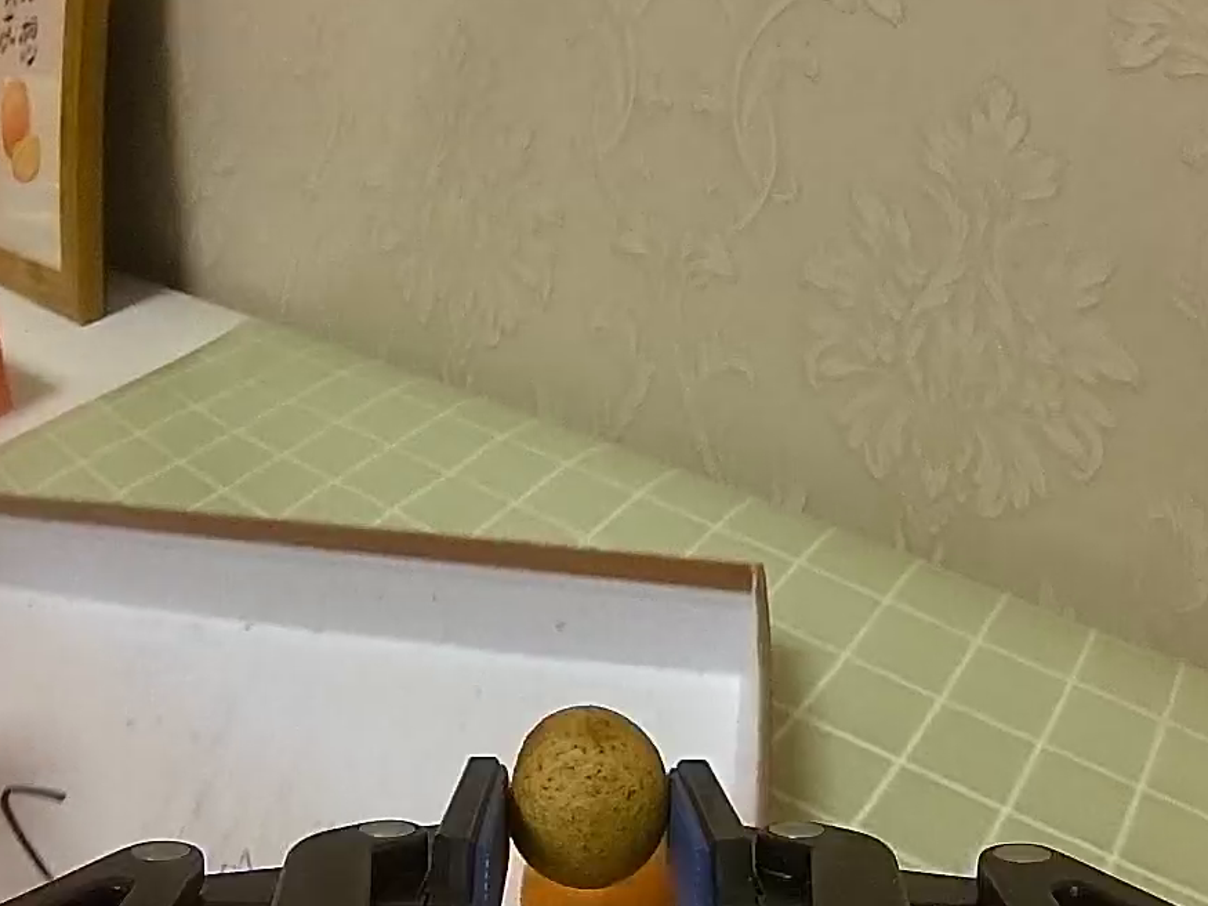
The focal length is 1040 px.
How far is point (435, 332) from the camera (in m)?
0.546
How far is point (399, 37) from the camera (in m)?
0.475
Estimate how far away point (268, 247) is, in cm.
61.0
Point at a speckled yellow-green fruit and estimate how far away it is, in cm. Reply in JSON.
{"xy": [586, 776], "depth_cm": 12.9}
